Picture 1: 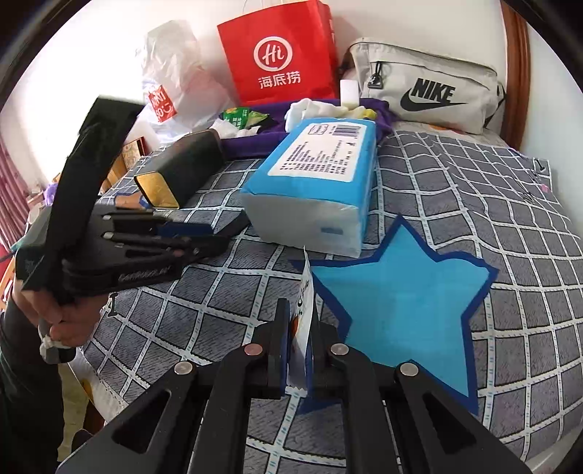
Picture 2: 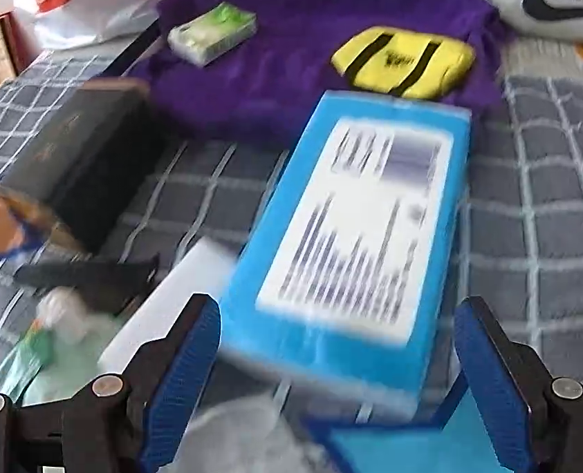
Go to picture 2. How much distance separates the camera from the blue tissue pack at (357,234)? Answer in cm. 18.6cm or so.
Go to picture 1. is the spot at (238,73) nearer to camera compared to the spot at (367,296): no
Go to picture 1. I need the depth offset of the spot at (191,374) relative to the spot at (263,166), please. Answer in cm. About -11.5cm.
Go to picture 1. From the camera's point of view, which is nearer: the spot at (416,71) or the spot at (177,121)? The spot at (416,71).
